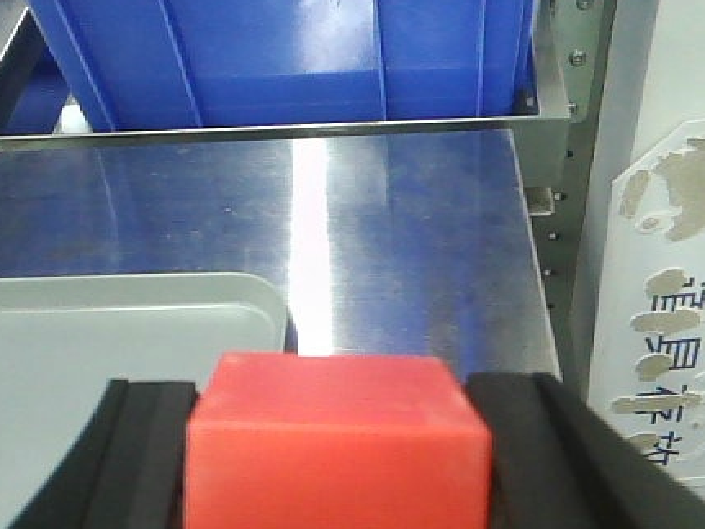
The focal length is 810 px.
> Point column 668, row 420 — depth? In m, please. Round it. Digits only.
1.09
> The red block @ column 331, row 493 — depth? In m, please. Round it. Digits only.
0.09
> Point column 260, row 84 — depth? In m, please. Round it. Digits only.
0.54
> Point column 287, row 462 — depth? In m, please. Round it. Digits only.
0.09
> Point column 215, row 249 — depth? In m, please. Round it. Digits only.
0.48
> Point column 206, row 487 — depth? In m, please. Round it. Digits only.
0.09
